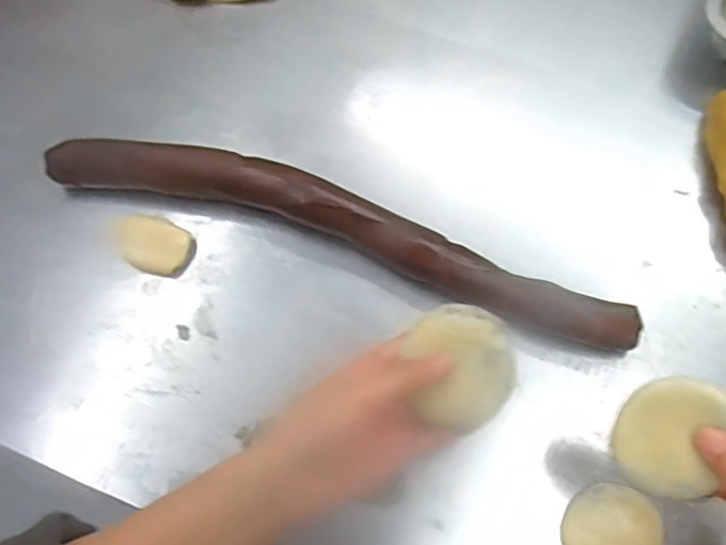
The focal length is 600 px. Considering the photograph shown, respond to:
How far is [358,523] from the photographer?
1.308 ft

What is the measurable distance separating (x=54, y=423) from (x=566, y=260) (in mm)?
384

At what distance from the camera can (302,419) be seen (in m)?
0.321

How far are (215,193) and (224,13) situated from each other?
0.189m

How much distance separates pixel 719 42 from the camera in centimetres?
50.3

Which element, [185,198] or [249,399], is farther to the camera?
[185,198]

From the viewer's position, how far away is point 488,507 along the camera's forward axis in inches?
16.06

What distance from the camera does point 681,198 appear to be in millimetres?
466

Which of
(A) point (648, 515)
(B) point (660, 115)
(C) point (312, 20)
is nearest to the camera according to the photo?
(A) point (648, 515)

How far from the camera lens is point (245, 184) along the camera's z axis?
18.05 inches

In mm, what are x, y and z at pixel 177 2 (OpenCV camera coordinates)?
(-158, -229, 569)

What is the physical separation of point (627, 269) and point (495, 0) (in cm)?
27.4

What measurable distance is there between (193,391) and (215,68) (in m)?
0.277

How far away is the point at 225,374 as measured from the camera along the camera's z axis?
441mm

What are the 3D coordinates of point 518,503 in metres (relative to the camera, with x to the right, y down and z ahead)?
(0.110, 0.165, 0.406)

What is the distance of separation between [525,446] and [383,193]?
224mm

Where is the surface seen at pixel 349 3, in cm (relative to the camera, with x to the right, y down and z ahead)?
(-1.0, -23.2, 56.5)

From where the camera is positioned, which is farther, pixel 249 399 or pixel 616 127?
pixel 616 127

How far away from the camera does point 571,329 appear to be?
16.43 inches

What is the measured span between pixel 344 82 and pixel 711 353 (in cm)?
36.1

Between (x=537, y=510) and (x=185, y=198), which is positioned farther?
(x=185, y=198)

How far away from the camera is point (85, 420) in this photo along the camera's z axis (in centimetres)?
42.4

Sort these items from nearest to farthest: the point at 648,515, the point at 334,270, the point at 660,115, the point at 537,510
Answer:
the point at 648,515 < the point at 537,510 < the point at 334,270 < the point at 660,115
